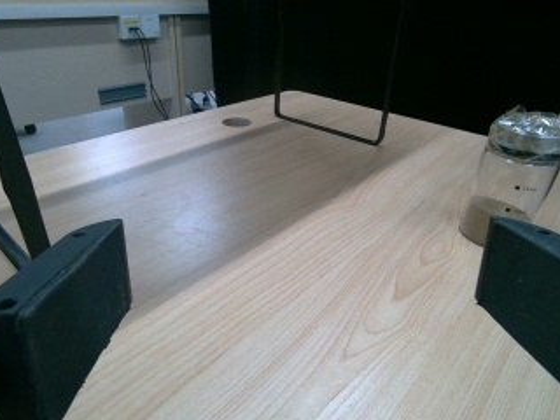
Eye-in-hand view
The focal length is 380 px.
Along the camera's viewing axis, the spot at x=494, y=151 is 35.3 cm out.
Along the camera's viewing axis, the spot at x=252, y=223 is 40.1 cm out.
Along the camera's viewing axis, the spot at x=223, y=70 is 172.6 cm out.
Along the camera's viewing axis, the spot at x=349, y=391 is 23.7 cm out.
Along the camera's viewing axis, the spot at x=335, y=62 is 128.4 cm out.
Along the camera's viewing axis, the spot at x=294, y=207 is 43.4 cm out.
